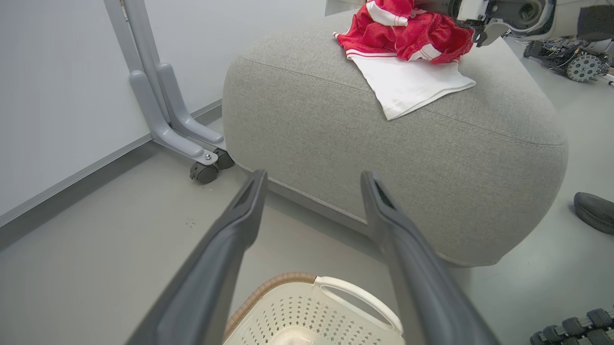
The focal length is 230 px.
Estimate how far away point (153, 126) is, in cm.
58.7
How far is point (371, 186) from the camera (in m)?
0.097
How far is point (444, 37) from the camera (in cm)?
32.6
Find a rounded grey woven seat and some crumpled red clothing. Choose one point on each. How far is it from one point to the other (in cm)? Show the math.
Rounded grey woven seat: at (336, 124), depth ≈ 33.8 cm
Crumpled red clothing: at (408, 36), depth ≈ 32.2 cm
Gap in the image plane ≈ 15.7 cm
Depth gap = 33.8 − 32.2 = 1.6 cm
Distance = √(gap in the image plane² + depth gap²) = √(15.7² + 1.6²) = 15.8 cm
